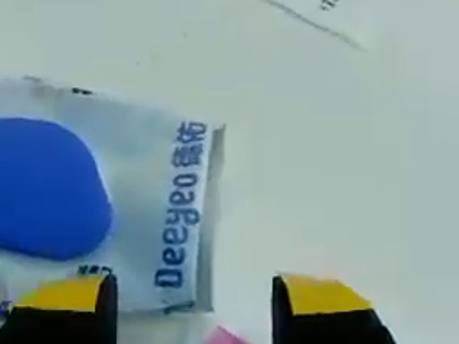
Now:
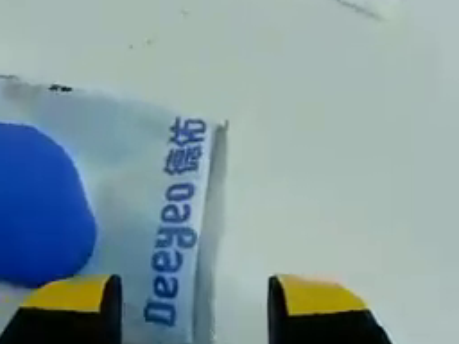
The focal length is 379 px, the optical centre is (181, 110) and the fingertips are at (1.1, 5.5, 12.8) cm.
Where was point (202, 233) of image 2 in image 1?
[204, 213]
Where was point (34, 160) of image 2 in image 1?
[57, 152]
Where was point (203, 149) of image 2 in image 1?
[204, 147]
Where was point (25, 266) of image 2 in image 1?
[49, 242]
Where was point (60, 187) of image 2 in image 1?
[80, 175]
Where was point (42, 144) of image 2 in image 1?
[65, 138]
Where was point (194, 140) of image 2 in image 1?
[196, 139]
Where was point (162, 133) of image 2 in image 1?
[169, 133]
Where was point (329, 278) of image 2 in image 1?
[328, 276]
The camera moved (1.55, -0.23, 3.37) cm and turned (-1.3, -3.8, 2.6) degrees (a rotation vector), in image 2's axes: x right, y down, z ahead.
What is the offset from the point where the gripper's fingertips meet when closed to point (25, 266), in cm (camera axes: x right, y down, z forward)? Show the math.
Same point in image 1: (49, 242)
Lens distortion: too large to triangulate
Estimated depth ≈ 14.0 cm
Right of the camera ≈ -6.5 cm
Down from the camera ≈ 6.5 cm
Offset = (right, down, depth) - fingertips = (-6.5, 6.5, 14.0) - (1.1, 5.5, 12.8) = (-7.6, 1.0, 1.2) cm
Between the fingers? no
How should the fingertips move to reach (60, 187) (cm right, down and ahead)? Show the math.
Same point in image 1: (80, 175)
Lens distortion: small
Without the rotation = (80, 175) rotated by (1.3, 3.8, -2.6) degrees = (110, 169)
Shift in x = 110 - 60 = 50 px
Pixels from centre = 110 - 181 = -71 px
Depth = (focal length × move right - pixels from centre × move ahead) / shift = (379 × 1.55 - (-71) × 3.37) / 50 = (587.45 - (-239.27)) / 50 = 826.72 / 50 = 16.5 cm
Right of the camera ≈ -5.6 cm
Down from the camera ≈ 3.5 cm
Offset = (right, down, depth) - fingertips = (-5.6, 3.5, 16.5) - (1.1, 5.5, 12.8) = (-6.7, -2.0, 3.7) cm
Between the fingers? no
